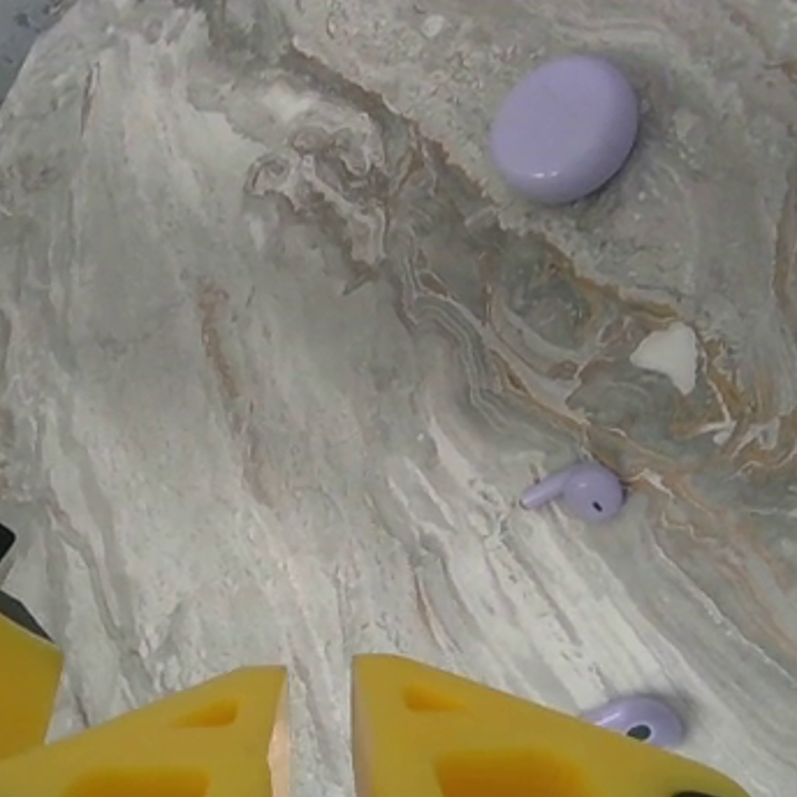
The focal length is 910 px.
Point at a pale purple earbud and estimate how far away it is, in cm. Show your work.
Position in the image: (587, 485)
Opposite edges: (524, 492), (622, 492)
Span in the image = 622 - 524 = 98 px
Actual span ≈ 3.0 cm
Distance = focal length × actual span / span in the image = 910 × 3.0 / 98 = 27.9 cm
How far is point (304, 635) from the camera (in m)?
0.33
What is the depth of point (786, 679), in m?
0.22
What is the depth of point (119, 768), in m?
0.07
